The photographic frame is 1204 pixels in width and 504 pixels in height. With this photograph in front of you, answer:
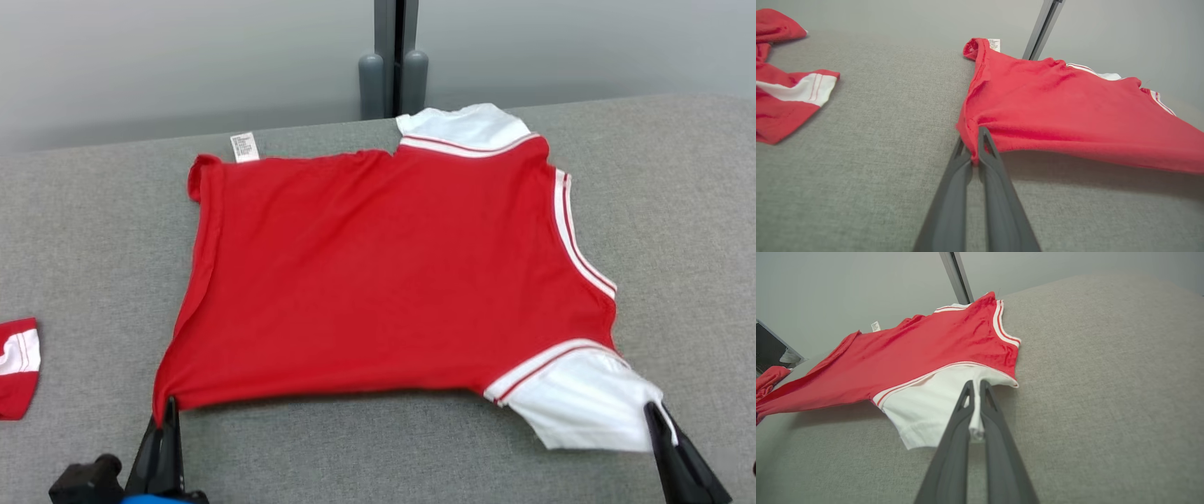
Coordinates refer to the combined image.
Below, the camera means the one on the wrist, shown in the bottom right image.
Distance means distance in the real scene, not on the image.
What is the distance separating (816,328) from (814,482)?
915 millimetres

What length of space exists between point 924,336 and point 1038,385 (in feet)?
0.712

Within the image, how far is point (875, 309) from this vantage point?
72.1 centimetres

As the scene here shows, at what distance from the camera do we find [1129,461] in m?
0.129

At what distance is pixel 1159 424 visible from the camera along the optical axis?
0.136 m

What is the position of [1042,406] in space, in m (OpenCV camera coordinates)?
(0.066, 0.030, 0.177)

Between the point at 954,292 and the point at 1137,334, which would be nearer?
the point at 1137,334

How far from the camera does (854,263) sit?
23.52 inches

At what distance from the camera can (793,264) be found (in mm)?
592

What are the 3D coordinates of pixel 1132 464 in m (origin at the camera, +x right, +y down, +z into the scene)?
(0.120, 0.069, 0.127)

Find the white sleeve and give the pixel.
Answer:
(938, 406)

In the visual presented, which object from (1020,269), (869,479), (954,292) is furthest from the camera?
(954,292)

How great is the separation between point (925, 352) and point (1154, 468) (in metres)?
0.288

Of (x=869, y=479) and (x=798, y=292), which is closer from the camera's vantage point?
(x=869, y=479)

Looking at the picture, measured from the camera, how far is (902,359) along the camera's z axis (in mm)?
281

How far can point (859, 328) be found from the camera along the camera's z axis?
0.788 metres

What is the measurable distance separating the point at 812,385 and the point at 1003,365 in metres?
0.344

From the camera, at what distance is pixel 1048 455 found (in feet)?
0.490
